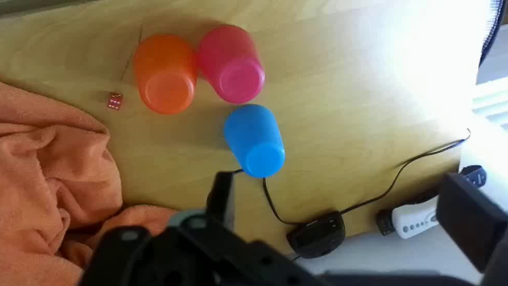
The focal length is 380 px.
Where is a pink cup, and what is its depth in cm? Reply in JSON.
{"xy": [232, 65], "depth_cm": 39.0}
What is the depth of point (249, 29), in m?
0.464
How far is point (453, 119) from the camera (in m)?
0.614
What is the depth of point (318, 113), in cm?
55.1
